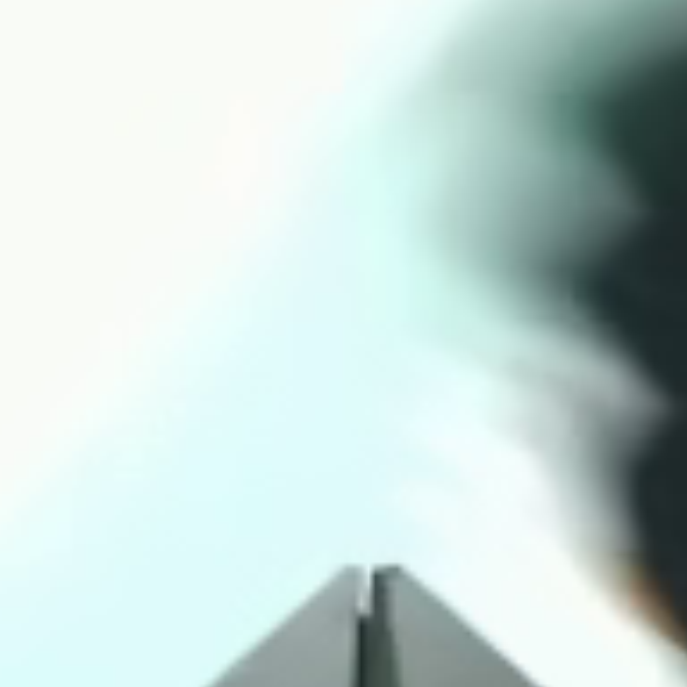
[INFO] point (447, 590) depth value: 47.4cm
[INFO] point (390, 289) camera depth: 46.3cm
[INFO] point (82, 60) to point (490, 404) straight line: 15.6cm
